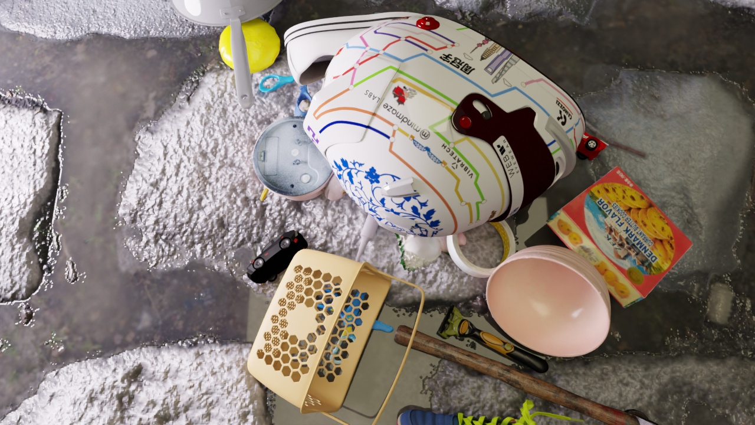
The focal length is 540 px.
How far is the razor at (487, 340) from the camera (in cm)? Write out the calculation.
Edges: (446, 313), (544, 372)
True size parallel to the image plane ≈ 14.9 cm
Apparent size = √((544 − 446)² + (372 − 313)²) = 114 px
Distance from the camera = focal length × true size ÷ apparent size = 540 × 14.9 ÷ 114 = 70.6 cm
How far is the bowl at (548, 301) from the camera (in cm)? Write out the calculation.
Edges: (486, 301), (610, 301)
True size parallel to the image plane ≈ 15.4 cm
Apparent size = 610 − 486 = 124 px
Distance from the camera = focal length × true size ÷ apparent size = 540 × 15.4 ÷ 124 = 67.1 cm
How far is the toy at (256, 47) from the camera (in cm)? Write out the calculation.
Edges: (218, 45), (280, 45)
True size parallel to the image plane ≈ 9.5 cm
Apparent size = 280 − 218 = 62 px
Distance from the camera = focal length × true size ÷ apparent size = 540 × 9.5 ÷ 62 = 82.7 cm
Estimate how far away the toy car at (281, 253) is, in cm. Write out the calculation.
Edges: (300, 233), (252, 281)
True size parallel to the image plane ≈ 9.3 cm
Apparent size = √((300 − 252)² + (281 − 233)²) = 68 px
Distance from the camera = focal length × true size ÷ apparent size = 540 × 9.3 ÷ 68 = 73.9 cm
